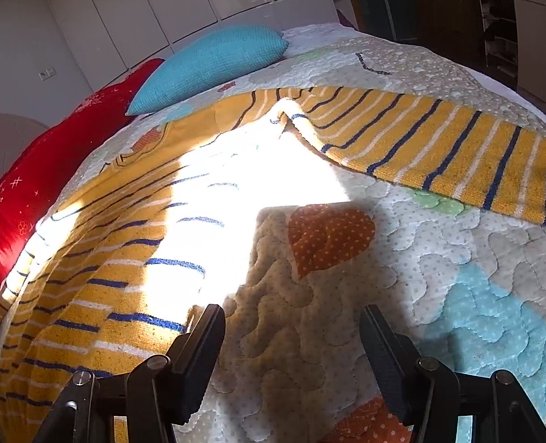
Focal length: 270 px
### Range to the surface at x=414, y=237?
14.0cm

### Give me the range from the camera to the surface at x=154, y=392.
5.9cm

### Find the patterned quilt. Give the pixel, then the depth in centimetres.
x=496, y=269, 10.6cm

### Point to the mustard-yellow striped sweater, then give the depth in centimetres.
x=87, y=287, 18.8cm

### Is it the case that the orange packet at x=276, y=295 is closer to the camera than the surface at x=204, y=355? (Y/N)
No orange packet in this image

